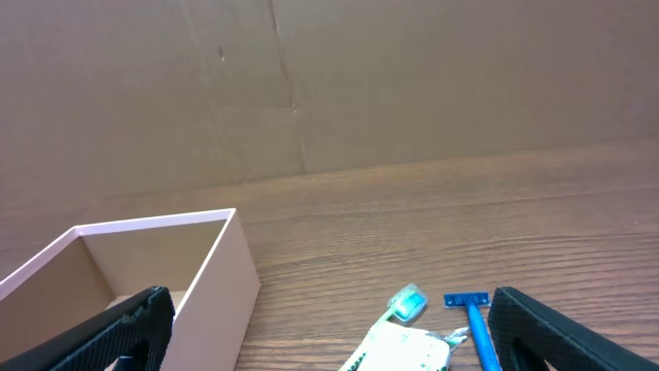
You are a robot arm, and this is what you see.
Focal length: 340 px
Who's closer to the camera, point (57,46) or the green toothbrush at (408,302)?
The closer one is the green toothbrush at (408,302).
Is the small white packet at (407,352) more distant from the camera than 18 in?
No.
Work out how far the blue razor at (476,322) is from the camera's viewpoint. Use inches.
About 11.1 in from the camera.
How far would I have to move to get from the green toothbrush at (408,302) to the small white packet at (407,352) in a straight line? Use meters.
0.063 m or so.
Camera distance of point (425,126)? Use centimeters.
I'd say 58.9 cm.
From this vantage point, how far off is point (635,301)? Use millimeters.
That's 291 mm.
